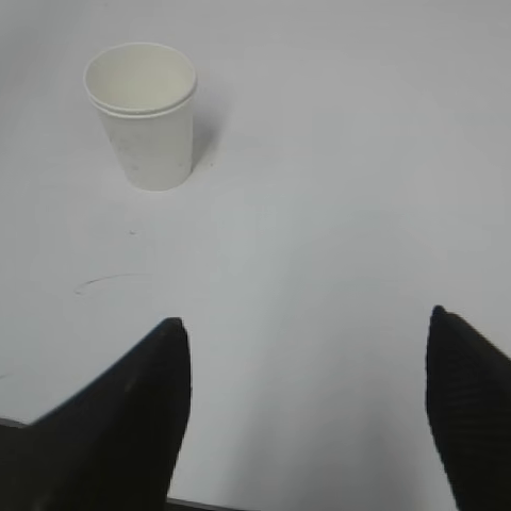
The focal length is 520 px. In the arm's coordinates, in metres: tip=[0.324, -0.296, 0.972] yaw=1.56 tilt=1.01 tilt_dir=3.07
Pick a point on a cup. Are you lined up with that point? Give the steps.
Cup: at (145, 115)
Spot straight below the gripper: (267, 483)
Gap right in the picture ≈ -0.088 m
Gap up in the picture ≈ 0.207 m
Picture right, in the arm's axes = (cos(yaw), sin(yaw)) = (cos(1.56), sin(1.56)) = (0.011, 1.000)
Picture up, in the arm's axes = (-sin(yaw), cos(yaw)) = (-1.000, 0.011)
Move = gap right × picture right + gap up × picture up = -0.088 × (0.011, 1.000) + 0.207 × (-1.000, 0.011) = (-0.208, -0.086) m
New position = tip + move = (0.324, -0.296) + (-0.208, -0.086) = (0.116, -0.382) m
Distance to move = √((-0.208)² + (-0.086)²) = 0.225 m
Lined up (within 0.02 m)? 0.225 ≥ 0.02, so no
